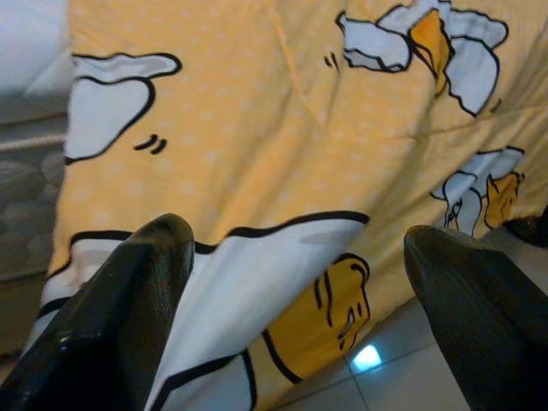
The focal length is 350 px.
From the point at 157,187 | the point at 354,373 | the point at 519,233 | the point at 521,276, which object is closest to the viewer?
the point at 521,276

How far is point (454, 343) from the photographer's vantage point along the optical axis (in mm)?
81

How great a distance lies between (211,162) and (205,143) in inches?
0.72

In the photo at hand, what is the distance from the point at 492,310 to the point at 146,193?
191 millimetres

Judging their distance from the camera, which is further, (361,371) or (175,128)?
(361,371)

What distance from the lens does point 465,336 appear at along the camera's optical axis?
7.6 cm

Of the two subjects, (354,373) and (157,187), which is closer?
(157,187)

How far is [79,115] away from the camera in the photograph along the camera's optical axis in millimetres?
255

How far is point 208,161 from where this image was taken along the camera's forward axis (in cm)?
22.4

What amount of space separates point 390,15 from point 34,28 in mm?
380

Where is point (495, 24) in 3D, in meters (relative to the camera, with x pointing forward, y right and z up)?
(0.474, 0.306, 0.249)

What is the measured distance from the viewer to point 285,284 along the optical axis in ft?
0.613

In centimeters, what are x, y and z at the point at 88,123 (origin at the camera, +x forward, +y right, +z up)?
(24.9, -13.3, 5.8)

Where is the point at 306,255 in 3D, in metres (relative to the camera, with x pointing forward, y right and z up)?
(0.197, 0.019, -0.029)

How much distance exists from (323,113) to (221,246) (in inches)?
5.74

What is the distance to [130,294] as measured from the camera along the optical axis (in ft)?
0.213

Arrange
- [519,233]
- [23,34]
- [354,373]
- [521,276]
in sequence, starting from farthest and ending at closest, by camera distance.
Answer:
[519,233]
[354,373]
[23,34]
[521,276]

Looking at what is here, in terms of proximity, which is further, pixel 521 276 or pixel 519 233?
pixel 519 233

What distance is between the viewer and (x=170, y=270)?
3.43 inches

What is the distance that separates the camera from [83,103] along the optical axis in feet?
0.862

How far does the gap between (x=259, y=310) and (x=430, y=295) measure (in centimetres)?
10.4

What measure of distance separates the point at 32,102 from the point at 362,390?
0.745m

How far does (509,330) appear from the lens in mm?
63
